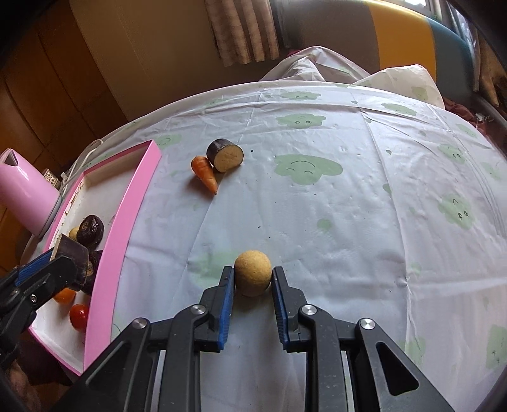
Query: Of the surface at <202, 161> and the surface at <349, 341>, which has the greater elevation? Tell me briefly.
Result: The surface at <349, 341> is higher.
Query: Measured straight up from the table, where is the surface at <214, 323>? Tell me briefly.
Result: Its height is 49 mm.
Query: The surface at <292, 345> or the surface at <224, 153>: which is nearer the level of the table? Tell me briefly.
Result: The surface at <224, 153> is lower.
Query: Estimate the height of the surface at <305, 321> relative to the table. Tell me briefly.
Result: It's 42 mm up.
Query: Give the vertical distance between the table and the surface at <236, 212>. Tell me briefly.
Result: It's 0 mm up.
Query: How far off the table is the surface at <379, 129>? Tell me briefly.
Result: Its height is 0 mm.
